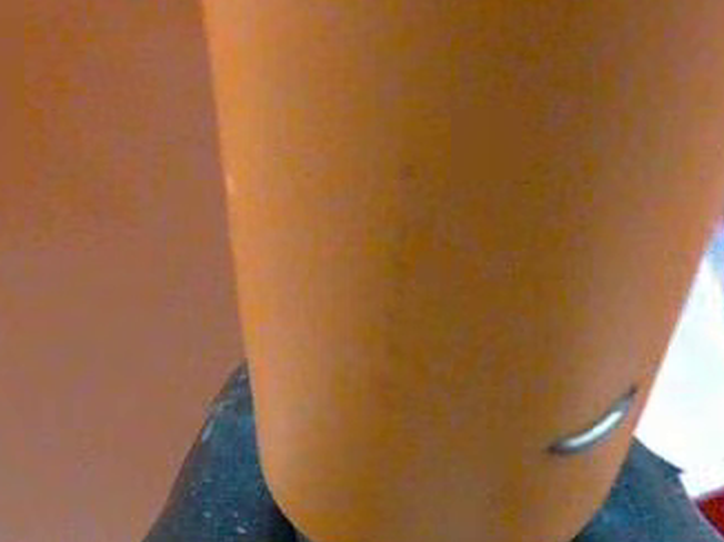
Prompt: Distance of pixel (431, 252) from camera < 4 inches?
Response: yes

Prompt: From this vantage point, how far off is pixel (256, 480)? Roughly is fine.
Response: 3 inches

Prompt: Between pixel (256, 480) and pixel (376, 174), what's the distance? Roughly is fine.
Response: 1 inch

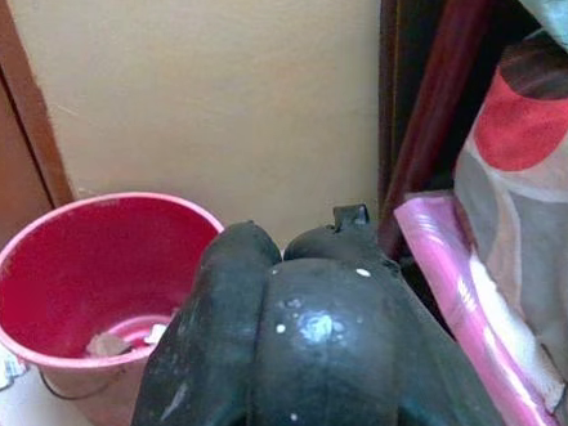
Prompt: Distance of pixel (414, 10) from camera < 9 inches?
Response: no

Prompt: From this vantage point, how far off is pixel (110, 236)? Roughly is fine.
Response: 30 inches

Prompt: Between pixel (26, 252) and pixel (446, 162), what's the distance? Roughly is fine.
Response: 22 inches

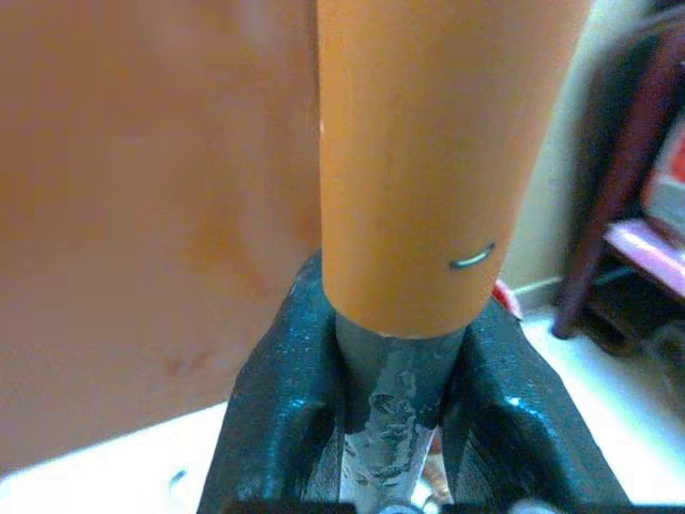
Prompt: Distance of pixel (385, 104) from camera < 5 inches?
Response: yes

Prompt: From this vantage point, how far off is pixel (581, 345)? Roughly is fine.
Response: 39 inches

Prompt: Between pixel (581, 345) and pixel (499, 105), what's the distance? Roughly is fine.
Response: 43 inches

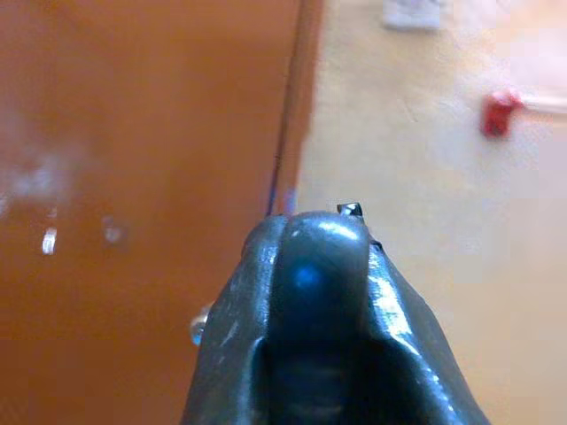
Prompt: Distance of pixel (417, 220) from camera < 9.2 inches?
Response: no

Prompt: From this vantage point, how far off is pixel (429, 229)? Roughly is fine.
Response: 22 inches

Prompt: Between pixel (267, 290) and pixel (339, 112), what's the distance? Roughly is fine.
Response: 23 inches

